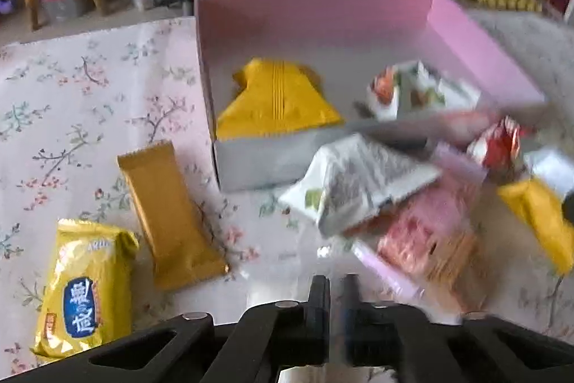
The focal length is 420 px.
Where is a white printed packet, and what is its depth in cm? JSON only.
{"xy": [355, 174], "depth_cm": 22.5}
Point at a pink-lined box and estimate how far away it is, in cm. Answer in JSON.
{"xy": [346, 32], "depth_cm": 40.1}
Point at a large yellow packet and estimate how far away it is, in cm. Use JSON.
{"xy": [86, 307], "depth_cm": 18.0}
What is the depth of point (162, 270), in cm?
21.8
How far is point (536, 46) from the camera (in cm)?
46.5
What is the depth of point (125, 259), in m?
0.206
